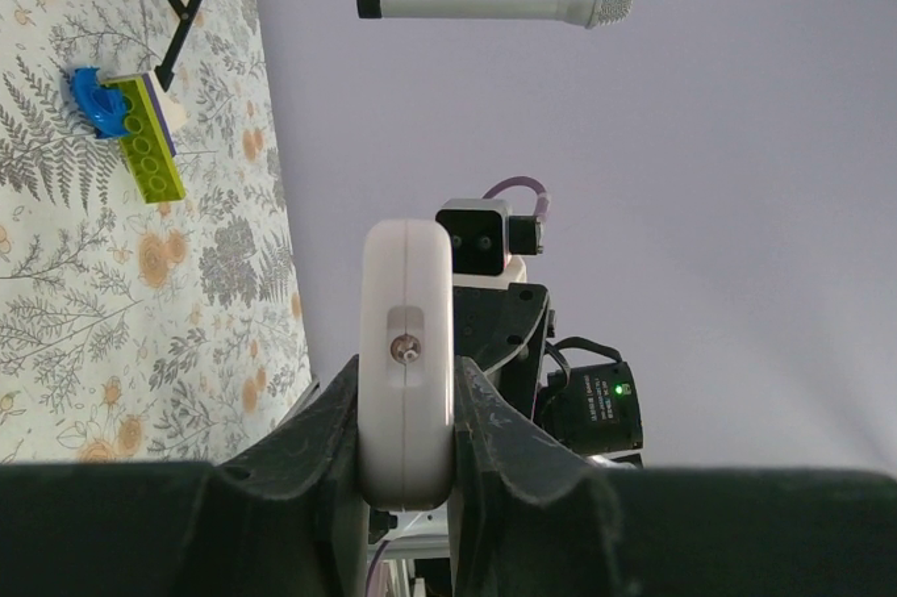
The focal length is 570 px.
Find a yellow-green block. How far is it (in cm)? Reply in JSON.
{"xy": [145, 147], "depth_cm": 43.3}
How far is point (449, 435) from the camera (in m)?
0.098
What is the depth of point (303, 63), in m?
0.806
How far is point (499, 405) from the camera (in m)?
0.109
